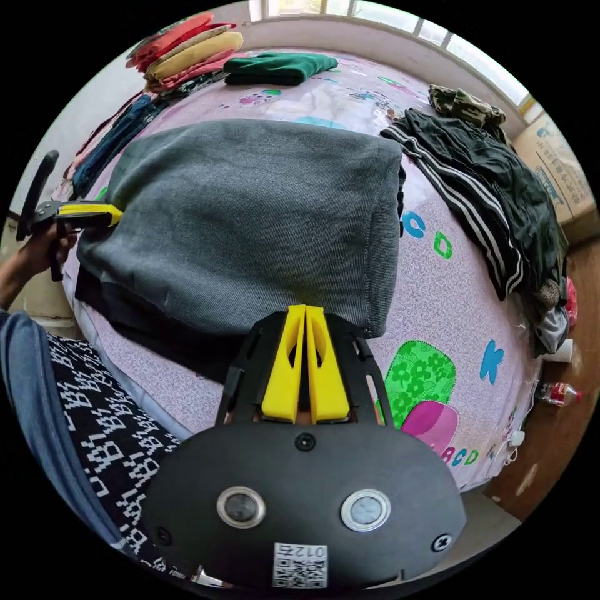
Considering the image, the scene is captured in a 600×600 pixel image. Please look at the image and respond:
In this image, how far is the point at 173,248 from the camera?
8.05 inches

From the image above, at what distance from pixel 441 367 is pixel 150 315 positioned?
0.481 metres

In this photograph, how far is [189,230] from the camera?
0.675ft

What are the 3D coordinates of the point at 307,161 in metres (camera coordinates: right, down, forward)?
(0.013, -0.208, 0.205)

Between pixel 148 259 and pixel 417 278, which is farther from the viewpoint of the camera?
pixel 417 278

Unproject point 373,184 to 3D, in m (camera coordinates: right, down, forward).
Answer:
(0.099, -0.159, 0.188)

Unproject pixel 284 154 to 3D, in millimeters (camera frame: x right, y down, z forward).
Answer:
(-21, -227, 206)

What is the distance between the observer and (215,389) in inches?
8.39

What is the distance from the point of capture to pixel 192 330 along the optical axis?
0.213 m

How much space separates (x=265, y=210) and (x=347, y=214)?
10.5 centimetres

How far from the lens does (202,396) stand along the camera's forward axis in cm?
21.1

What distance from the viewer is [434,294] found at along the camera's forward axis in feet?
0.795

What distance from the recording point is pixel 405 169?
0.265 m

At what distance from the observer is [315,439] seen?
1.76 inches

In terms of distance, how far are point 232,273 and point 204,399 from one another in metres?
0.185

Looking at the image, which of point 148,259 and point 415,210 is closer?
point 148,259

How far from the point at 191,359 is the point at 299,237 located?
0.222m

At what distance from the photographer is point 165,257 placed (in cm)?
19.9

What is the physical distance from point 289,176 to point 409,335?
0.291 metres

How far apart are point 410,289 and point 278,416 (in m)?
0.269
